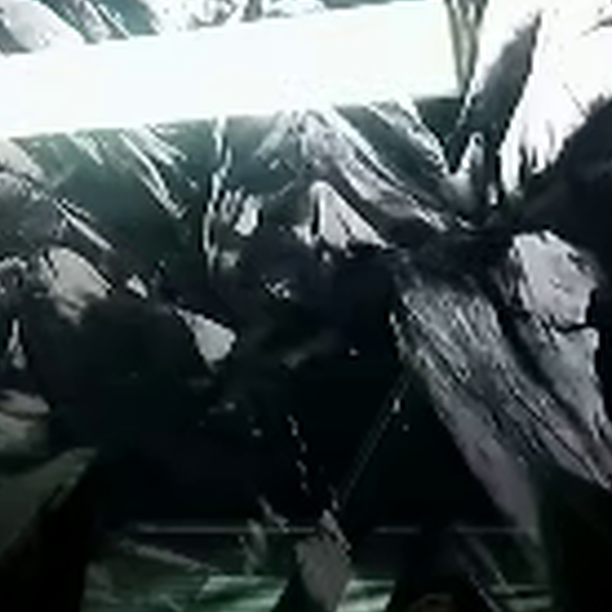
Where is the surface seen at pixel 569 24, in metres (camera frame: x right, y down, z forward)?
(0.074, -0.080, 0.292)

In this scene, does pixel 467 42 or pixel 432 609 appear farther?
pixel 432 609

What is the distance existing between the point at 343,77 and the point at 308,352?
0.334 ft

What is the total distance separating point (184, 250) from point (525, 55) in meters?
0.138

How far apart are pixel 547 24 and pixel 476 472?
159 mm

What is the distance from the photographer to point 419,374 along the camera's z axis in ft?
1.178

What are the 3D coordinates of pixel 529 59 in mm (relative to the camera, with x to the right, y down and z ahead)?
(65, -71, 300)

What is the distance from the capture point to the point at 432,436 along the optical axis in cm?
36.9

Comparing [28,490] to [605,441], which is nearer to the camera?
[28,490]

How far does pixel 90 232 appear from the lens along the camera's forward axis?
0.377 metres

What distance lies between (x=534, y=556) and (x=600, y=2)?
0.199 m

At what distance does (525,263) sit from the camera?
328 mm

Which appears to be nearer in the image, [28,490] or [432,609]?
[28,490]

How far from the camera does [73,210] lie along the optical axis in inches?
14.76

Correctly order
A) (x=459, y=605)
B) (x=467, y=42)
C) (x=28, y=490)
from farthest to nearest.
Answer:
1. (x=459, y=605)
2. (x=467, y=42)
3. (x=28, y=490)

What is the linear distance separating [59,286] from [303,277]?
10.0 cm

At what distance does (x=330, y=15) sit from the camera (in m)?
0.314

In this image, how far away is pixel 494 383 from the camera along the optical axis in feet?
1.151

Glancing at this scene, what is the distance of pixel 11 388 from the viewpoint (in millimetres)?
421

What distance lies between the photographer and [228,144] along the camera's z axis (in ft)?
1.129

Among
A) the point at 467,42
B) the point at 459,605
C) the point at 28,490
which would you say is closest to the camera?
the point at 28,490

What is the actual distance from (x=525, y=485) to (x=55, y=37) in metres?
0.226

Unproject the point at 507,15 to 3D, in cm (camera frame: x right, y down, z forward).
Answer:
(5.8, -8.3, 29.7)
